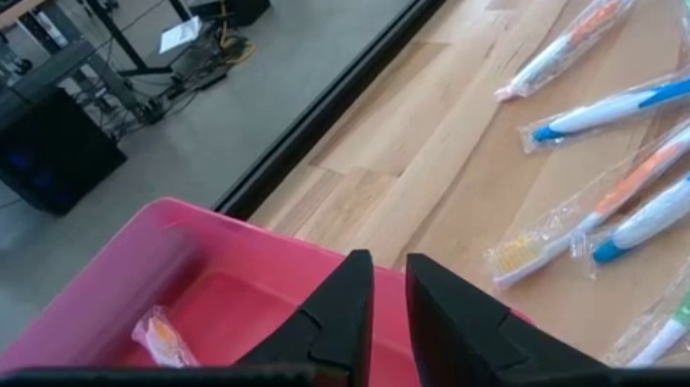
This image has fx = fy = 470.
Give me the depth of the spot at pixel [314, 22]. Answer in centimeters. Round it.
244

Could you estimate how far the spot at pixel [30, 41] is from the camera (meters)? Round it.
2.59

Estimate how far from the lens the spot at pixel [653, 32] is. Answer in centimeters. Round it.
27

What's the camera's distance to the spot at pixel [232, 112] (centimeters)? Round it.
220

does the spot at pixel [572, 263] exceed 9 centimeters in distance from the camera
Yes.

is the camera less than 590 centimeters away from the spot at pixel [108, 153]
Yes.

